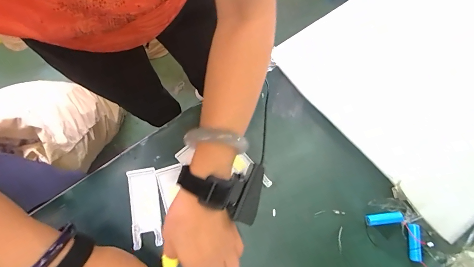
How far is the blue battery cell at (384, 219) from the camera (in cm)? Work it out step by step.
Edge pixels: (365, 220), (404, 216)
Actual span ≈ 5.7 cm
Apparent span = √((404 − 365)² + (220 − 216)²) = 39 px
Focal length ≈ 280 px
Depth = focal length × actual span ÷ apparent span = 280 × 5.7 ÷ 39 = 40.9 cm
